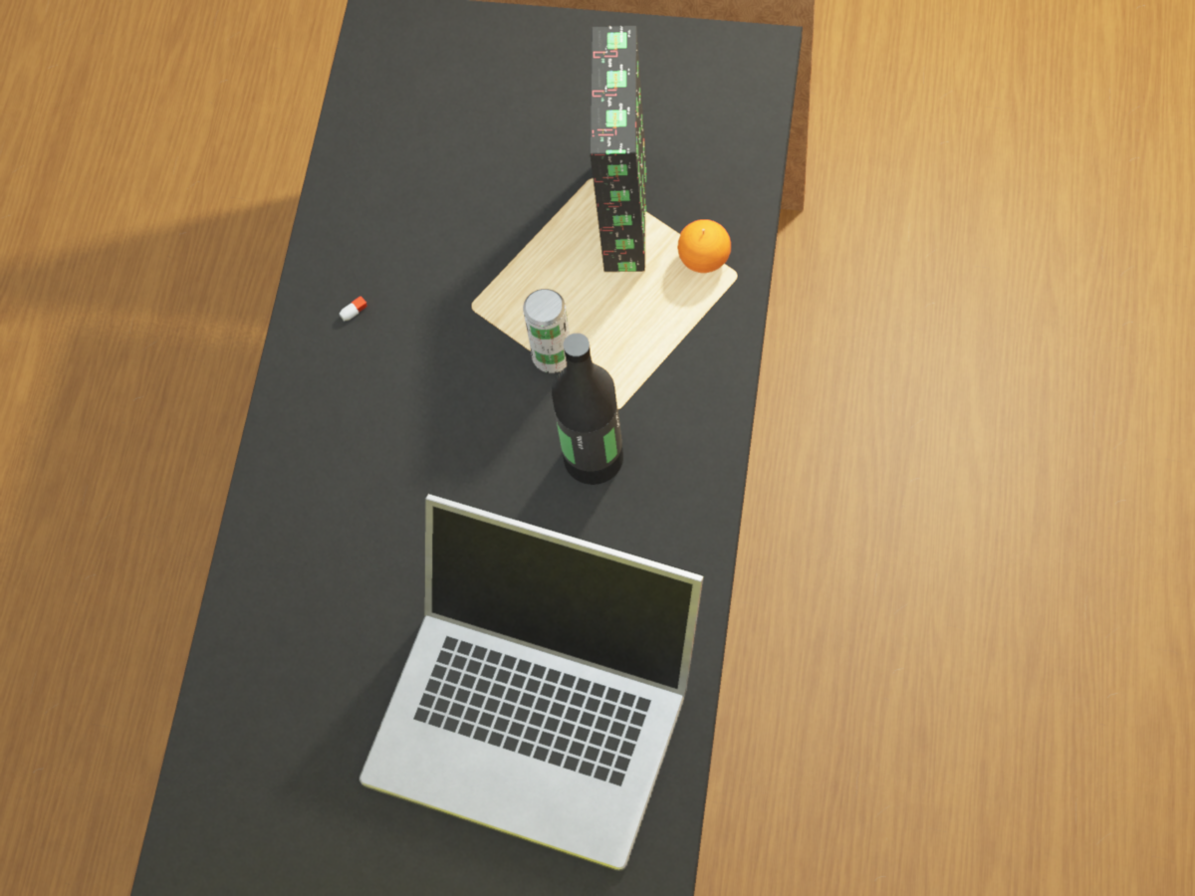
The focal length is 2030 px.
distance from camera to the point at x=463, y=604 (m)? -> 2.44 m.
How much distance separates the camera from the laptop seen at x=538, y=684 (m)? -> 2.43 m.
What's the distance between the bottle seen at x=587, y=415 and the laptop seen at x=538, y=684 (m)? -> 0.33 m.
